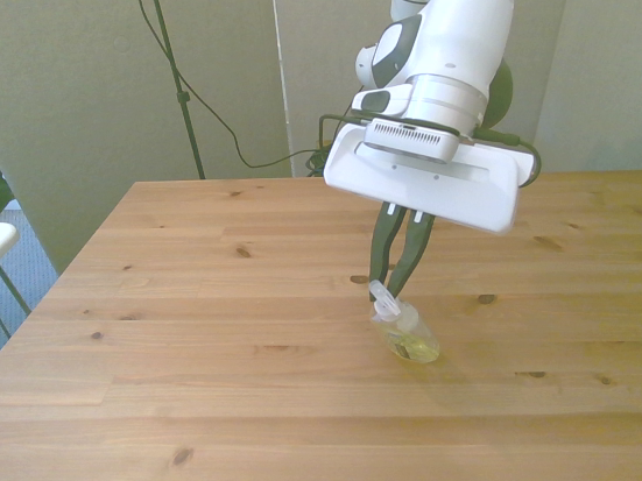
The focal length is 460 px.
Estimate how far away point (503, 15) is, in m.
0.440
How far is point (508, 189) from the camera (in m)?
0.411
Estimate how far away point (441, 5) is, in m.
0.452
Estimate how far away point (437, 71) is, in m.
0.435
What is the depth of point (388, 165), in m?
0.467
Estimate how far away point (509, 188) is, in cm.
41.1
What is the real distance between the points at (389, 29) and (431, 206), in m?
0.221
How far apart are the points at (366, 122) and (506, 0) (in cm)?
17.7
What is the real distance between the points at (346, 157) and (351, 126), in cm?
3.4
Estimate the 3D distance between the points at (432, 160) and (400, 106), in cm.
6.2
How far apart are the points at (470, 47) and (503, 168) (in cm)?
12.0
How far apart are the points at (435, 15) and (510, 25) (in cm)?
7.5
